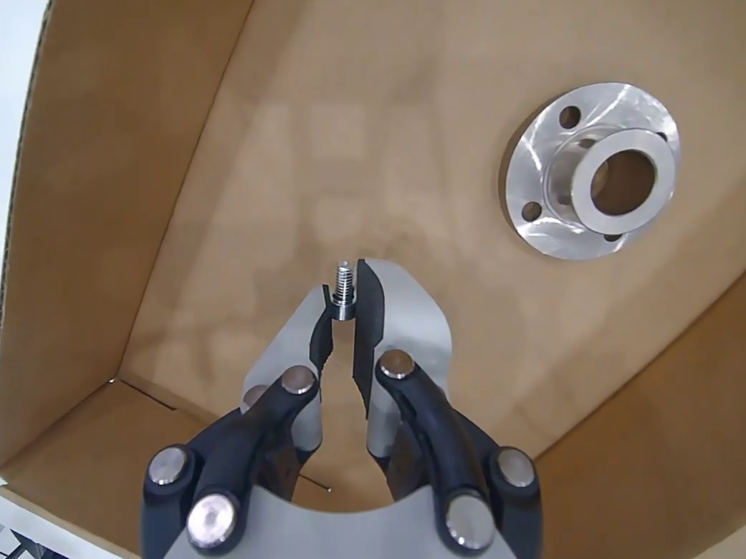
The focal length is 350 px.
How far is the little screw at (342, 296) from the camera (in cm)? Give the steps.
True size ≈ 2.1 cm
Edges: (342, 261), (342, 321)
Apparent size = 321 − 261 = 60 px
Depth = focal length × true size / apparent size = 350 × 2.1 / 60 = 12.2 cm
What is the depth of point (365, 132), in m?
0.113
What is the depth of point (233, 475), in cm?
6.4
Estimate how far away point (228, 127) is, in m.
0.118
